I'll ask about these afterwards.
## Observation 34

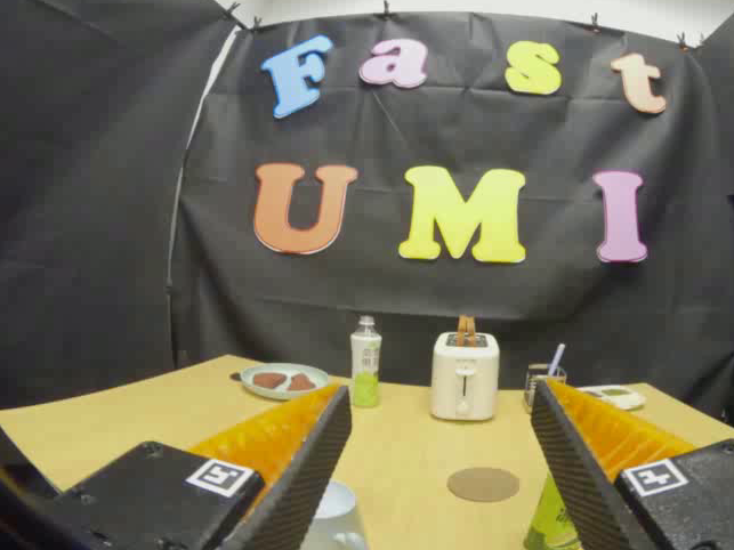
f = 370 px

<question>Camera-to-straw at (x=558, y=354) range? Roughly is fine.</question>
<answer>28 in</answer>
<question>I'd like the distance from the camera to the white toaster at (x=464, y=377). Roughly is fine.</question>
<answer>25 in</answer>
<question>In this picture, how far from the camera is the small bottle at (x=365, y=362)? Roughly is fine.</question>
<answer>28 in</answer>
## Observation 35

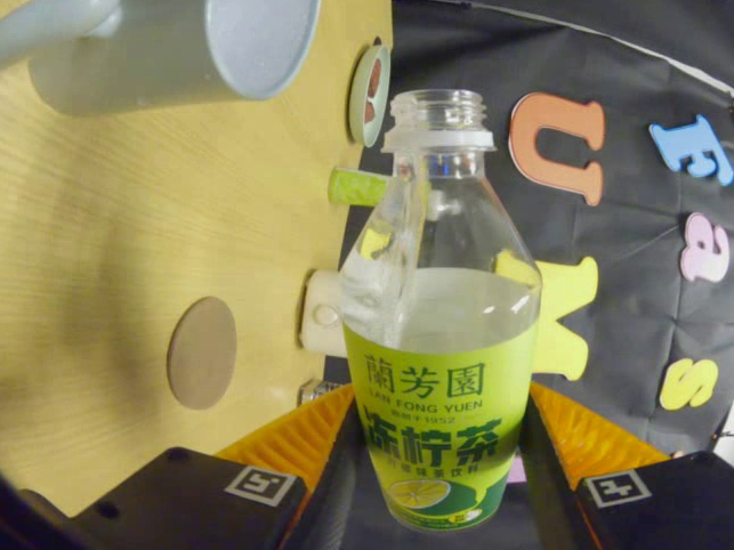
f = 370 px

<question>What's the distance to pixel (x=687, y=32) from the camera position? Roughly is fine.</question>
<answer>20 in</answer>
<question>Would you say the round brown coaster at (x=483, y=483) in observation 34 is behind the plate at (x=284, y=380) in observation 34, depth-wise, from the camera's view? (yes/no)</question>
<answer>no</answer>
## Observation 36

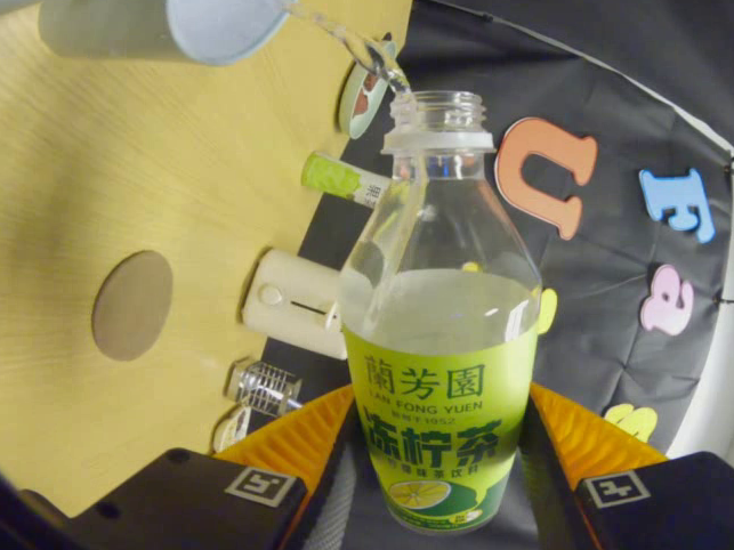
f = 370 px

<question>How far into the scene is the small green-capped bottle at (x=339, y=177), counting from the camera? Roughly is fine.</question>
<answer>22 in</answer>
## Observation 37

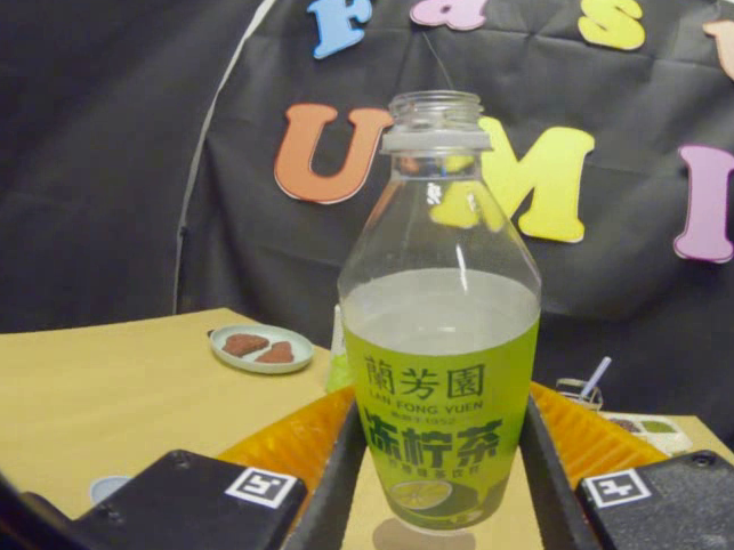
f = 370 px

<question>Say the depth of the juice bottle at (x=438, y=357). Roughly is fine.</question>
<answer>3 in</answer>
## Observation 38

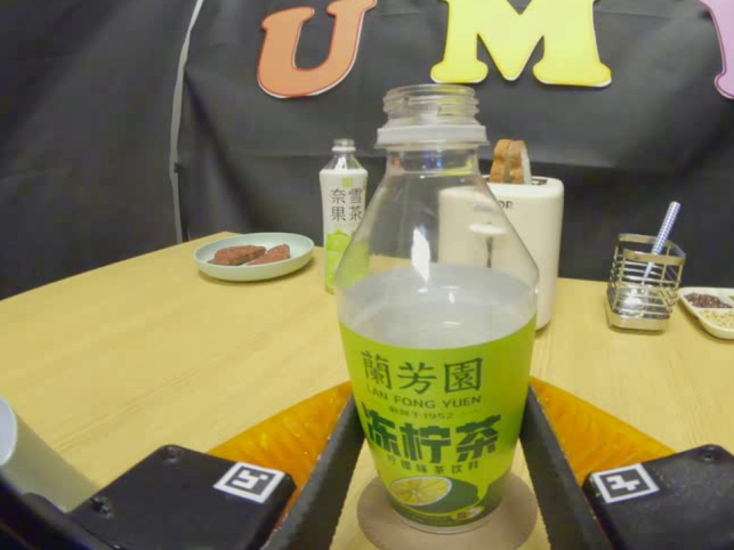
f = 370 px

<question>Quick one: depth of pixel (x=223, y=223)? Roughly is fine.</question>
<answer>36 in</answer>
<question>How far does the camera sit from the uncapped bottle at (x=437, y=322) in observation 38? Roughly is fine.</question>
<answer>3 in</answer>
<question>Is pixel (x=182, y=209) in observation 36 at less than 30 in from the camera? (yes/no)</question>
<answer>yes</answer>
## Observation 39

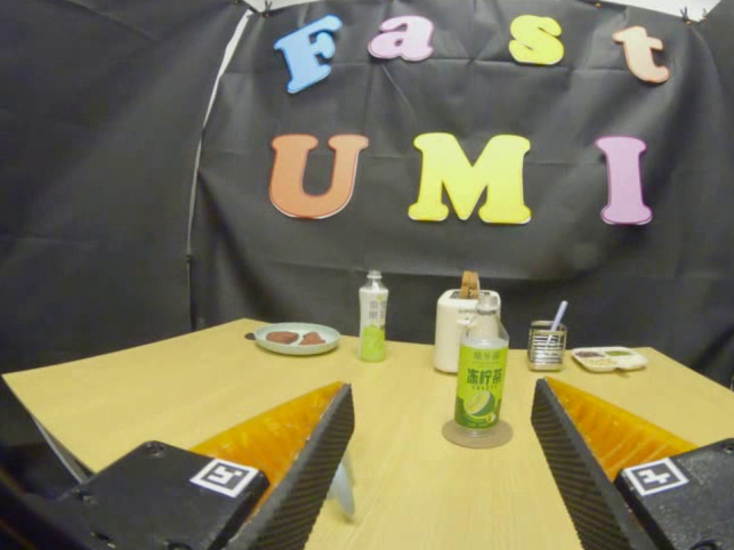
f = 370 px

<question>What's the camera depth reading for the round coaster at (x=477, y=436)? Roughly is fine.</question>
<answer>17 in</answer>
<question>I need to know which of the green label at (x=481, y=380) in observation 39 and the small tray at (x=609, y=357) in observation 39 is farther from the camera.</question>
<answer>the small tray</answer>
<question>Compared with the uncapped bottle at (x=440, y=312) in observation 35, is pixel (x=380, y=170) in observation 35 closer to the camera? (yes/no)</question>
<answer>no</answer>
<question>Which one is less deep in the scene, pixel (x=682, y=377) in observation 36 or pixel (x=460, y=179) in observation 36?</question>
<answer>pixel (x=460, y=179) in observation 36</answer>
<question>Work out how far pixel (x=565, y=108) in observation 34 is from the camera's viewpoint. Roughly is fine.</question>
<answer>34 in</answer>
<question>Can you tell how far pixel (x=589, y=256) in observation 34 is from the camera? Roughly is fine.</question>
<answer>32 in</answer>
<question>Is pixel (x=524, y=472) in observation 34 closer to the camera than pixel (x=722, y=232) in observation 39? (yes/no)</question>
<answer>yes</answer>
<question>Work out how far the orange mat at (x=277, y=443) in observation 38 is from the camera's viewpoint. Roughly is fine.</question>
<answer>4 in</answer>
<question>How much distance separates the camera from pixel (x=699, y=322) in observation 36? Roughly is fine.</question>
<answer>33 in</answer>
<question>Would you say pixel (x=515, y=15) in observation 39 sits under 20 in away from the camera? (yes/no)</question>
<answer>no</answer>
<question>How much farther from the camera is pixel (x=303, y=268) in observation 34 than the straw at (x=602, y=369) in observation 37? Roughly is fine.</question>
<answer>21 in</answer>
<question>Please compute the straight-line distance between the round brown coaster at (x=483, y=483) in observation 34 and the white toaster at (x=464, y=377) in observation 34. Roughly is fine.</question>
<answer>10 in</answer>
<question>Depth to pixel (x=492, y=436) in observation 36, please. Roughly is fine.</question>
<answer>4 in</answer>
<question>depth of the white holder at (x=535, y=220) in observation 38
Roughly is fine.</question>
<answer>12 in</answer>
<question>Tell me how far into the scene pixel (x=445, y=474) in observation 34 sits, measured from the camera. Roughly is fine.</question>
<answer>17 in</answer>
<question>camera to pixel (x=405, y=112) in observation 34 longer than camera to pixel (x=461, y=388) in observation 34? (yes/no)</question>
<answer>yes</answer>
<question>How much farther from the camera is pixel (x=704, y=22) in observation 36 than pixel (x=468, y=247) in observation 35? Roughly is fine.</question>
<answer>12 in</answer>
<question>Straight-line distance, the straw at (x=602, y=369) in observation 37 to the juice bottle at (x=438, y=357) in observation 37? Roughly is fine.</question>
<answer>21 in</answer>
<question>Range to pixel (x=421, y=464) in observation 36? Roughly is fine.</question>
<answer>4 in</answer>
